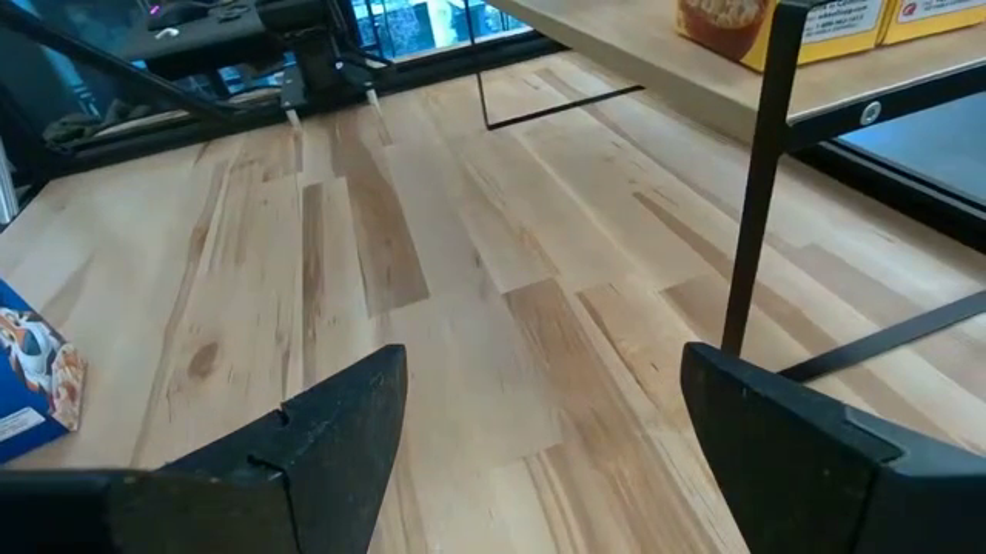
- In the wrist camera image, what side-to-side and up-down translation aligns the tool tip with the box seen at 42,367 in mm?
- 281 mm to the left; 96 mm down
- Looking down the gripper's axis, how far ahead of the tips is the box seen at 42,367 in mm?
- 157 mm
